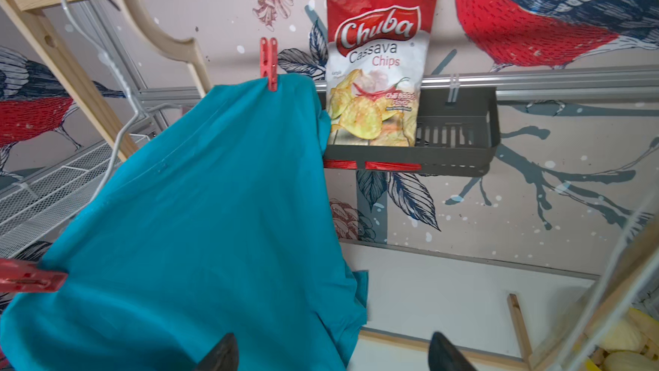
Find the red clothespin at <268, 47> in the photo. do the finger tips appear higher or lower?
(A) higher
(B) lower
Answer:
B
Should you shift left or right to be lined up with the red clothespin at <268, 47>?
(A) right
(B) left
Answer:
B
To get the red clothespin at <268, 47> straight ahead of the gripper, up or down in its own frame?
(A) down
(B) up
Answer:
B
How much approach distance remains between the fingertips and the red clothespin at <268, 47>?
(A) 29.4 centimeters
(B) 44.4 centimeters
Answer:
A
